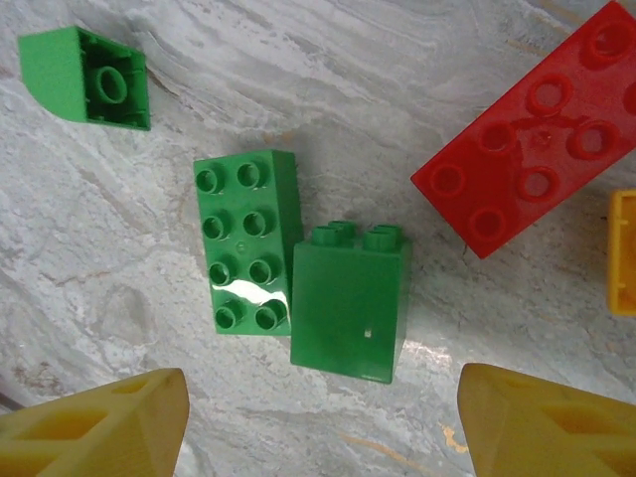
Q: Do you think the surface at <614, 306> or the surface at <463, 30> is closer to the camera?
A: The surface at <614, 306>.
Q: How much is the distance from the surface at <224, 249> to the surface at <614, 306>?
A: 0.116 meters.
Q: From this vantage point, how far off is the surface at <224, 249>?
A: 0.136 meters.
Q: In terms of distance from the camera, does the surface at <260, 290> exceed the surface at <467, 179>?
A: Yes.
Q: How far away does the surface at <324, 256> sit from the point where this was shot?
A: 0.112 meters.
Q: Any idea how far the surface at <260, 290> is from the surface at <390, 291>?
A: 0.048 meters.
